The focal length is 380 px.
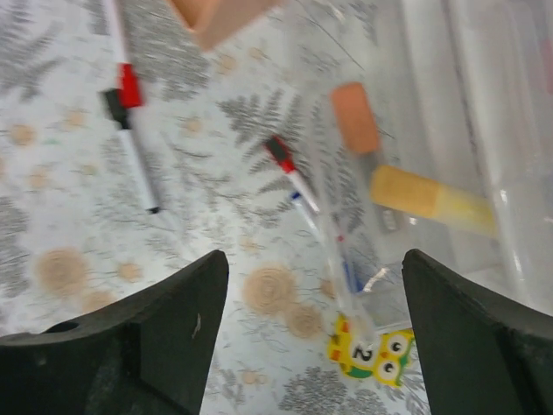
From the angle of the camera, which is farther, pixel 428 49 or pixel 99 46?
pixel 99 46

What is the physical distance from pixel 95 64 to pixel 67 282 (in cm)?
18.1

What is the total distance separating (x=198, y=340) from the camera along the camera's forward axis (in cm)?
11.6

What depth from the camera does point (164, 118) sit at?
0.326 metres

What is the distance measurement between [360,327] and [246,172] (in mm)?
163

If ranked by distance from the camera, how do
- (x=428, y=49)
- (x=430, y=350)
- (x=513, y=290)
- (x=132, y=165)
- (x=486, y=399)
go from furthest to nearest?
(x=132, y=165) → (x=428, y=49) → (x=513, y=290) → (x=430, y=350) → (x=486, y=399)

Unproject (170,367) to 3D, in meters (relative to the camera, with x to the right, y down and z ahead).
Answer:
(-0.026, 0.039, 0.095)

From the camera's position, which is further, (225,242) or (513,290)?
(225,242)

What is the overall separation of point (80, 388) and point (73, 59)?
13.01 inches

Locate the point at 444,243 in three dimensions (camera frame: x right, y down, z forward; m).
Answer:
(0.121, 0.026, 0.261)

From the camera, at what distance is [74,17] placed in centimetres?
32.5

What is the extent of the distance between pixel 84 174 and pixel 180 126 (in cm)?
8.8

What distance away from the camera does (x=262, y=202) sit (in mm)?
326

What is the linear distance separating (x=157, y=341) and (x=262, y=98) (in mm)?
265

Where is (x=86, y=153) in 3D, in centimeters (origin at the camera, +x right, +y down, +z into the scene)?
(-15.5, -4.4, 32.7)

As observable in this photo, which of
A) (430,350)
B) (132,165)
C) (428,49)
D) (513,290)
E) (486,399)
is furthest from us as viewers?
(132,165)

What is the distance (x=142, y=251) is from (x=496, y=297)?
292 mm

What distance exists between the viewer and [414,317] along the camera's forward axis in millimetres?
129

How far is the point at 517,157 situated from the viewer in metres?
0.181

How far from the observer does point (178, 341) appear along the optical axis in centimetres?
10.1

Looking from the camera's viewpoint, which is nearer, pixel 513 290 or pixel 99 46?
pixel 513 290

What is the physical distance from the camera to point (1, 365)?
5.0 centimetres

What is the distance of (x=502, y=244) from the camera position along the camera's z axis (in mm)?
187
